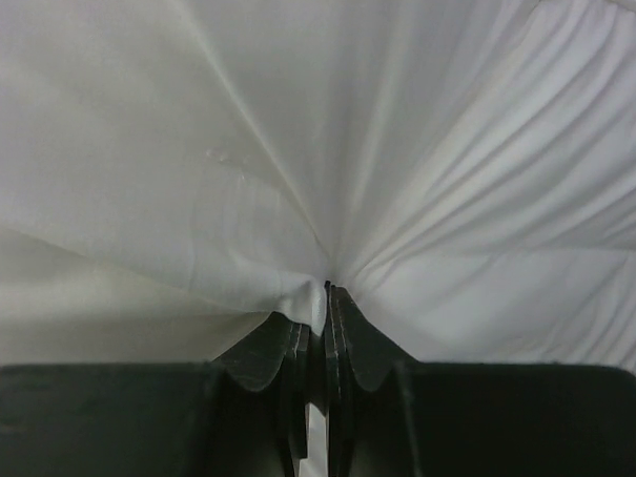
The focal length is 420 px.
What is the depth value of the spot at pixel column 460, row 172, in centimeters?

16.6cm

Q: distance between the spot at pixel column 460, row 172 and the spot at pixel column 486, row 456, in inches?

6.0in

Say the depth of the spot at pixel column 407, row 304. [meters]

0.171m

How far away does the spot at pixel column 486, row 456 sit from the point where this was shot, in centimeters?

2.8cm

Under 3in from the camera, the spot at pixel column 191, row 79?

No

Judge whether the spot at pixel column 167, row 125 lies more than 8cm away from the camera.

Yes

